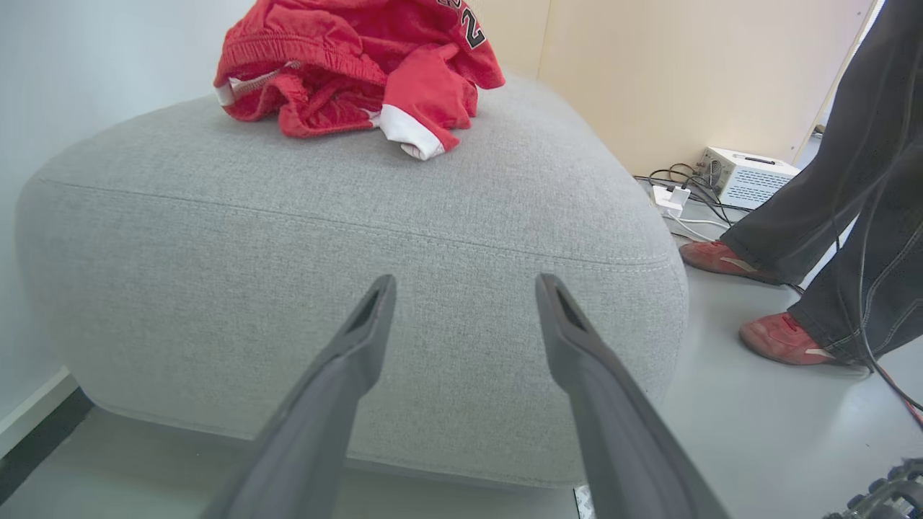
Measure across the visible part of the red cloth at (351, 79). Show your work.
Real size ~ 24.3 cm
Endpoints: (215, 79), (503, 79)
Size in the image = 503 - 215 = 288 px
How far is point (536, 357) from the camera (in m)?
0.23
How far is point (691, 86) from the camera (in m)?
1.26
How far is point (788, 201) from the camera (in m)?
0.71
